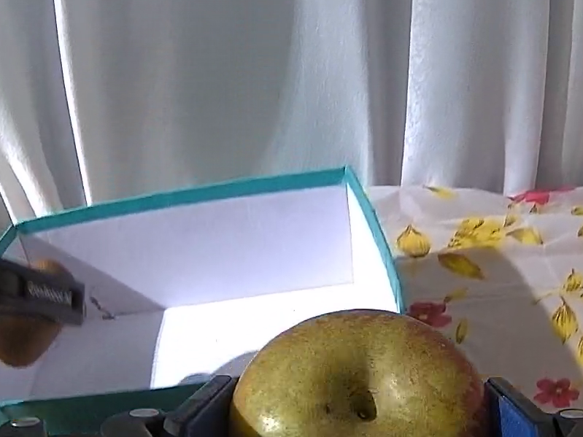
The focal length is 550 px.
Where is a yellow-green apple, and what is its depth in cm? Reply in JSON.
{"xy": [360, 423], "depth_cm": 11.0}
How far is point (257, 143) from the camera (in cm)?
54.7
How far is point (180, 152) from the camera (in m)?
0.530
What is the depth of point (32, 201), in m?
0.511
